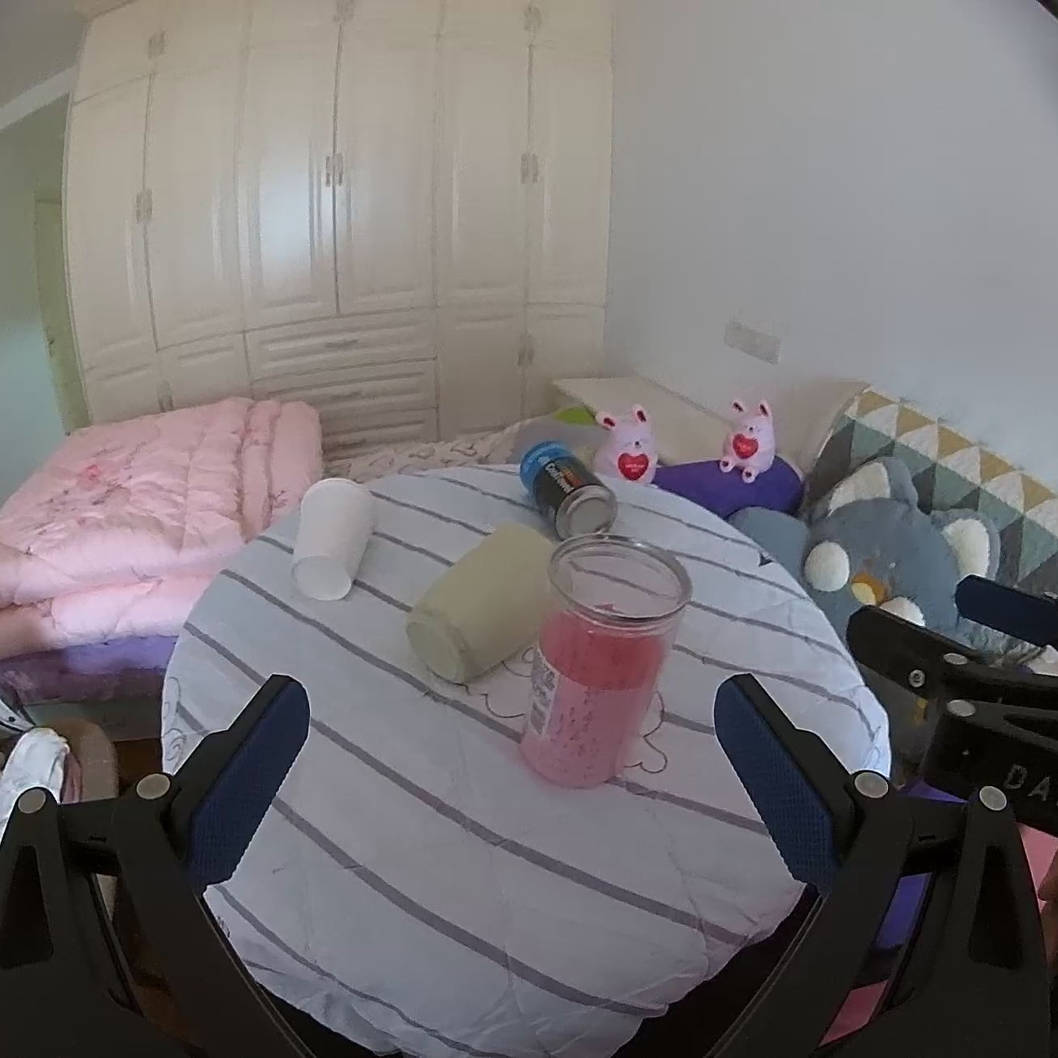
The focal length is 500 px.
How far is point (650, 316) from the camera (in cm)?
179.9
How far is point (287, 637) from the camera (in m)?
0.354
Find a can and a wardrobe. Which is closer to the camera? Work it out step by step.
Can: pixel (570, 497), depth ≈ 44.8 cm
Wardrobe: pixel (349, 207), depth ≈ 156.8 cm
Comparison: 44.8 < 156.8
Answer: can
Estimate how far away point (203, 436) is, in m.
1.155
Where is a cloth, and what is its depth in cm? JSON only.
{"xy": [439, 902], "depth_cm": 19.6}
